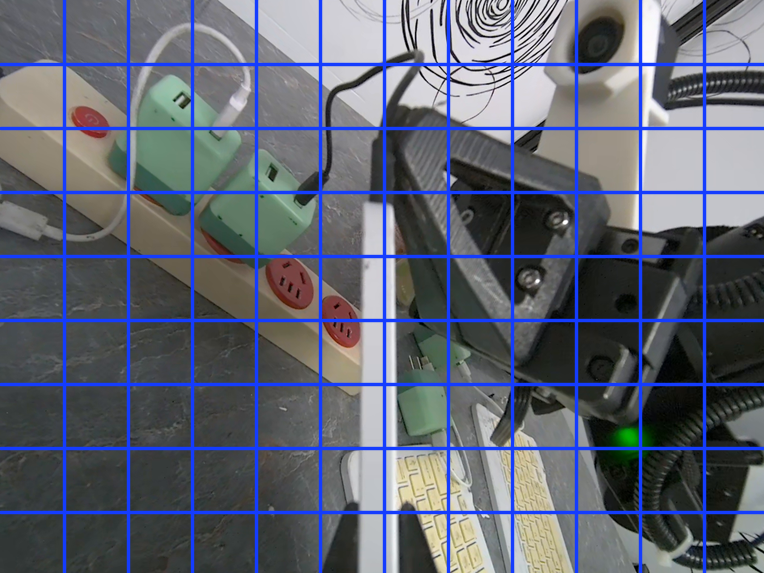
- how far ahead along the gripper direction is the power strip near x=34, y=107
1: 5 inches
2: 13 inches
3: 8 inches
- 1
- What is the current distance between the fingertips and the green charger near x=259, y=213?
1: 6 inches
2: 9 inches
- 1
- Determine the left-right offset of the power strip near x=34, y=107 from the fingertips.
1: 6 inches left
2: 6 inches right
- 1
